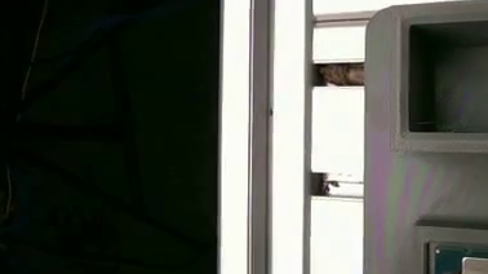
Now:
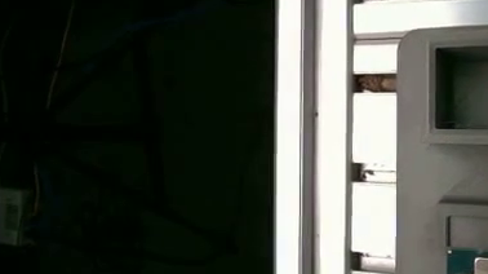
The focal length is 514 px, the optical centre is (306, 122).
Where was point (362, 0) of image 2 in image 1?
out of view
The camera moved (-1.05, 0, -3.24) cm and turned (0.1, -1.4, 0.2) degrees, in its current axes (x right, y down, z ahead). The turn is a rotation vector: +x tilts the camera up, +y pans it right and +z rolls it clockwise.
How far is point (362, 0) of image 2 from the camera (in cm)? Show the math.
Same point in image 1: out of view, so can't triangulate
Estimated depth ~ 17.7 cm
